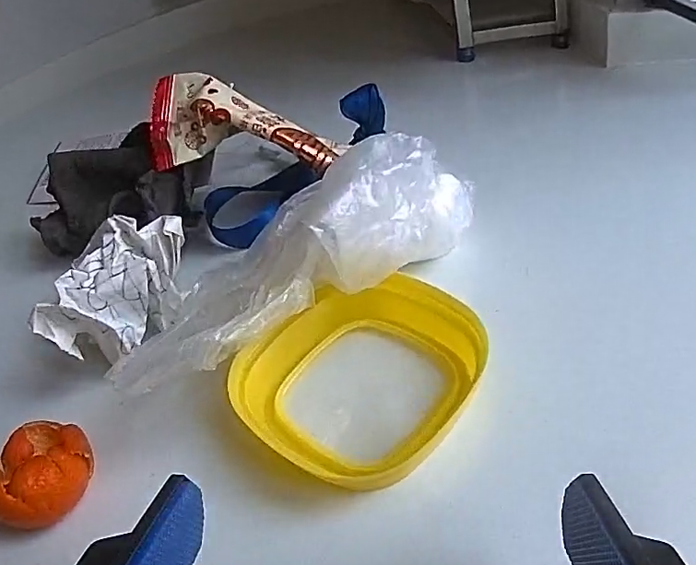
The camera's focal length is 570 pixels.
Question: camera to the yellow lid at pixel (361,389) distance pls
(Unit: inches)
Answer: 7.2

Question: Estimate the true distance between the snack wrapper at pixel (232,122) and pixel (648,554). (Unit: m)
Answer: 0.211

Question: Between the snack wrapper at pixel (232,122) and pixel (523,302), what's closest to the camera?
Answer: pixel (523,302)

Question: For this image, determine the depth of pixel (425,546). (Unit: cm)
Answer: 14.1

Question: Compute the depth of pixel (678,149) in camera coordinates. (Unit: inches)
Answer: 9.8

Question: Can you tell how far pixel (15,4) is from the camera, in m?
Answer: 0.459

